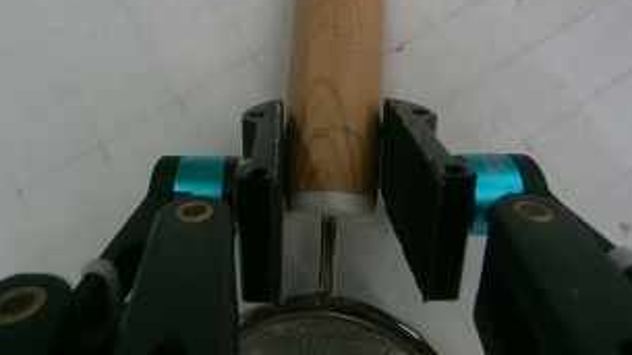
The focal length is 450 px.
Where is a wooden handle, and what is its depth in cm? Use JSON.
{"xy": [334, 84], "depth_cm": 8.9}
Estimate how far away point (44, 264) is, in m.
0.111
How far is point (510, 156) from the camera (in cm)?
7.5
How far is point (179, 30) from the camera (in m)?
0.130
